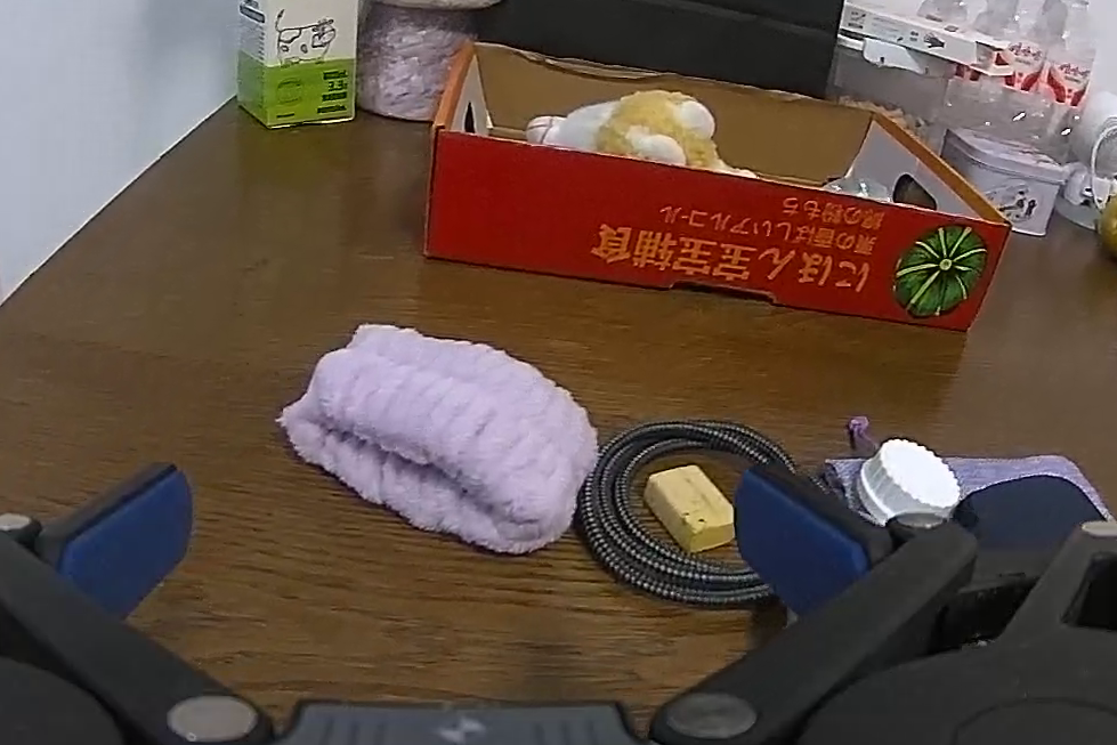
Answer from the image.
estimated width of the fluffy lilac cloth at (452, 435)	61 mm
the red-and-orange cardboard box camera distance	420 mm
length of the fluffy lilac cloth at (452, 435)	93 mm
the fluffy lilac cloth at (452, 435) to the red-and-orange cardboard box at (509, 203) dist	195 mm
